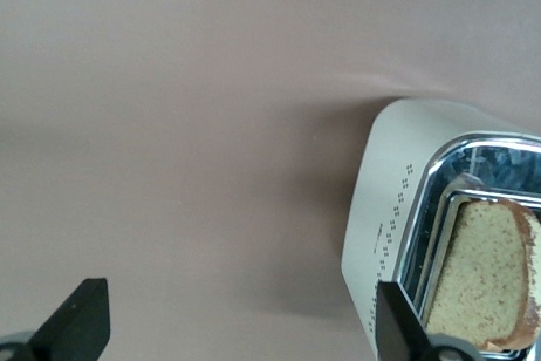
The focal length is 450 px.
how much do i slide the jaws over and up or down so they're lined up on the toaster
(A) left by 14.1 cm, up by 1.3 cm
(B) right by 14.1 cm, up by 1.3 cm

(B)

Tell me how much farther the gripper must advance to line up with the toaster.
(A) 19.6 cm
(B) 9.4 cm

(A)

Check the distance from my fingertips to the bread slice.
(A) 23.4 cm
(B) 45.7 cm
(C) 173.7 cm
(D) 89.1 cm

(A)

